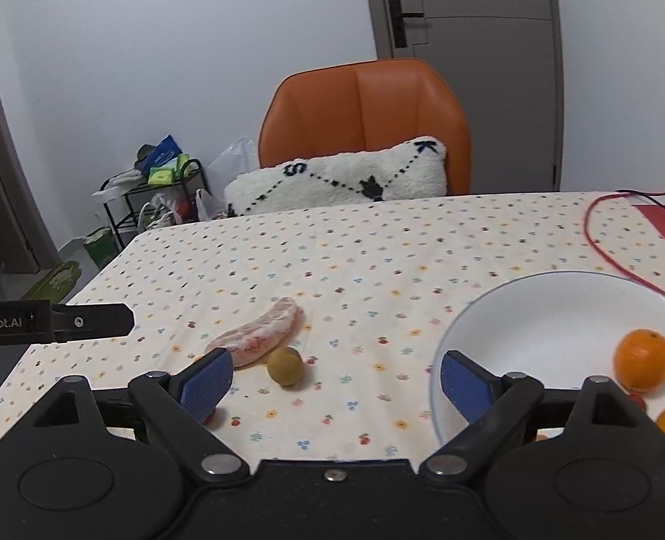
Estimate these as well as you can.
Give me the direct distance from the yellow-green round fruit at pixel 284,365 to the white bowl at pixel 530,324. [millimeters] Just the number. 173
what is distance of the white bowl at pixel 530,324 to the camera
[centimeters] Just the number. 24.2
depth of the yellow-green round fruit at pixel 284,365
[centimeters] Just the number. 25.3
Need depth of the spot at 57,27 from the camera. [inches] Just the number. 61.2
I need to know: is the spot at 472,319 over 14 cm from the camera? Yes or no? Yes
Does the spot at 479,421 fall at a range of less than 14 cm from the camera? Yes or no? Yes
